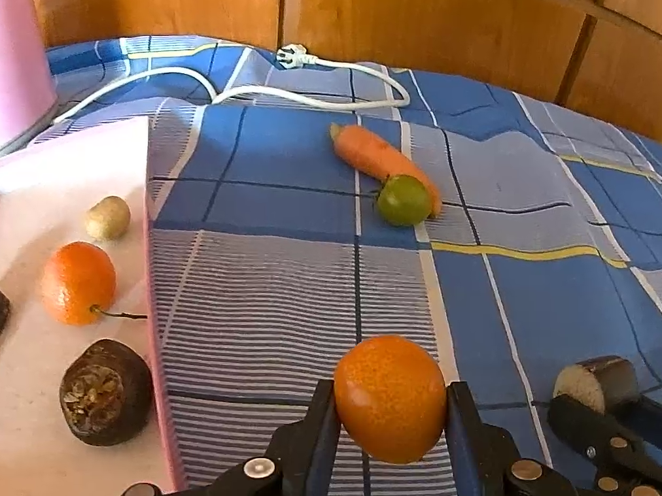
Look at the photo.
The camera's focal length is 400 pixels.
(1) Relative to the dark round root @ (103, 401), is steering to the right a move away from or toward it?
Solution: away from
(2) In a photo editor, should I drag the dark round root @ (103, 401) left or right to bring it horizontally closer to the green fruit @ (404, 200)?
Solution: right
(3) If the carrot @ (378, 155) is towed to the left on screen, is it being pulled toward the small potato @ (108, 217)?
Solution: yes
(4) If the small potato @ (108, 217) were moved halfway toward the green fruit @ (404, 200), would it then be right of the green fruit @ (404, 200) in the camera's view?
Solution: no
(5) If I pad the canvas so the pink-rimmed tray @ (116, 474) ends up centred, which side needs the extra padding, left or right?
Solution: left
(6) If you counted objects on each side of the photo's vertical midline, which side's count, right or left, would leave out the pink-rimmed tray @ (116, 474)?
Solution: right
